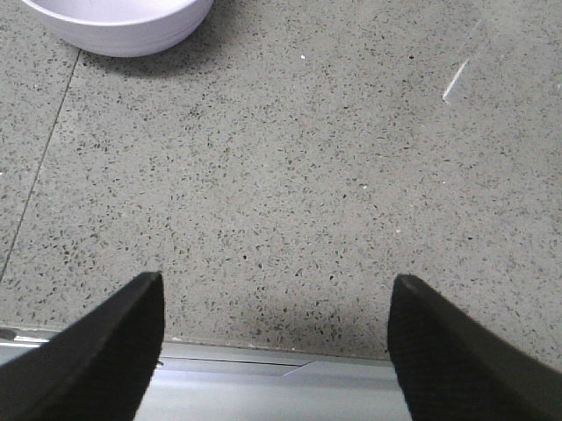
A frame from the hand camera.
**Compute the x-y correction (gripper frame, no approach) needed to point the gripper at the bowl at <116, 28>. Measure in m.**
left 0.090 and up 0.071

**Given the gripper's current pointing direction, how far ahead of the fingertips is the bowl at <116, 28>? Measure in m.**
0.164

